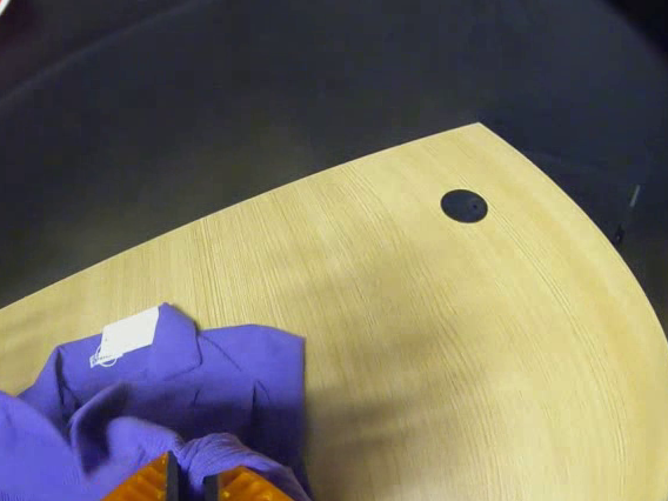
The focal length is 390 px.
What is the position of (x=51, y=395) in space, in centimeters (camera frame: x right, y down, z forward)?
(-30.2, 18.4, 30.1)

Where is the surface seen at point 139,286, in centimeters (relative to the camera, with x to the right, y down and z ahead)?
(-24.2, 4.9, 42.6)

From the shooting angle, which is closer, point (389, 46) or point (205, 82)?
point (205, 82)

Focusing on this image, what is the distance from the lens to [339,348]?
1.084 ft

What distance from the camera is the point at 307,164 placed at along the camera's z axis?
46.4 centimetres

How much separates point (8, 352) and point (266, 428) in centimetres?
42.6

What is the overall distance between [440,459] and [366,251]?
24.2 cm

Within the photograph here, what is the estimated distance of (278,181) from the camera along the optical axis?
1.555 ft

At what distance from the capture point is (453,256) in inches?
15.11

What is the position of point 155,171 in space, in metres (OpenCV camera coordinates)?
(-0.185, -0.103, 0.370)

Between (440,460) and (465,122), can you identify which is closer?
(440,460)

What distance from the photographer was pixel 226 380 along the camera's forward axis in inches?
12.32

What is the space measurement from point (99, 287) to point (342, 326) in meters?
0.339

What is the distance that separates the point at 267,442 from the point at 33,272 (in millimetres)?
431

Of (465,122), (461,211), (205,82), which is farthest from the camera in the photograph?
(465,122)

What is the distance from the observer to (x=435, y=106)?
447 millimetres

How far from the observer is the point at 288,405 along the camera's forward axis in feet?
0.954

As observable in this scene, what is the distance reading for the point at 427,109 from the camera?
448mm

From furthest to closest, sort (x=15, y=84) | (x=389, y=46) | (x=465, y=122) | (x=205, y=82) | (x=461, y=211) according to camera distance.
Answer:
1. (x=465, y=122)
2. (x=461, y=211)
3. (x=389, y=46)
4. (x=205, y=82)
5. (x=15, y=84)

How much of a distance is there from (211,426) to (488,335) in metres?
0.263

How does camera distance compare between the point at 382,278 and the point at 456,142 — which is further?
the point at 456,142

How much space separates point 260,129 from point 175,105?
0.098 metres

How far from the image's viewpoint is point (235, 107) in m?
0.345
